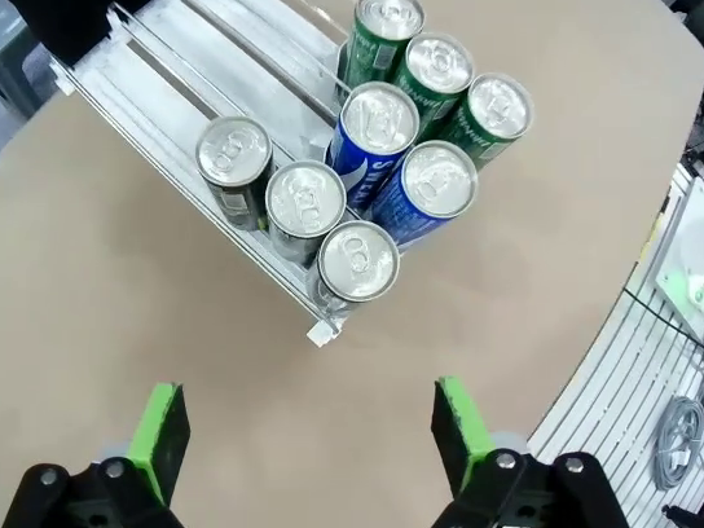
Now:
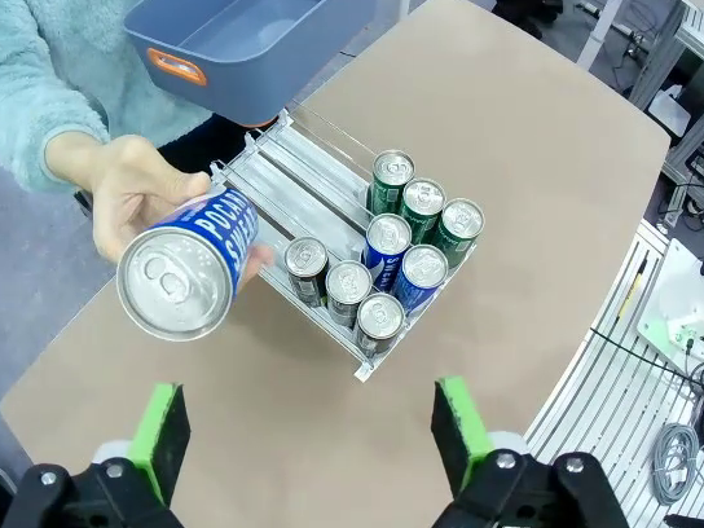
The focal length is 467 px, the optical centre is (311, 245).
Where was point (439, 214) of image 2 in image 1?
[463, 93]
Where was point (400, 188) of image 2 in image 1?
[400, 45]
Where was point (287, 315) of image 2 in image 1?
[208, 239]
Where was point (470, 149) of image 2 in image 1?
[483, 20]
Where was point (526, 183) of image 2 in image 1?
[555, 75]
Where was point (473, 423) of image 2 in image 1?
on the gripper
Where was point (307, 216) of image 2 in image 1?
[244, 90]
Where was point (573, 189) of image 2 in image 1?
[612, 95]
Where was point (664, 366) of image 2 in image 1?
[679, 328]
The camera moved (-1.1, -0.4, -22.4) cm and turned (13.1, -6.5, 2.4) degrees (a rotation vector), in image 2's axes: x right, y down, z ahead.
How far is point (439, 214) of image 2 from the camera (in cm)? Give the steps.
Same point in image 1: (463, 93)
Lens distortion: too large to triangulate
Depth by eye ≈ 53.7 cm
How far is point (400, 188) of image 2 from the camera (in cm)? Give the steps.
Same point in image 1: (400, 45)
Lens distortion: too large to triangulate
Depth by eye ≈ 55.4 cm
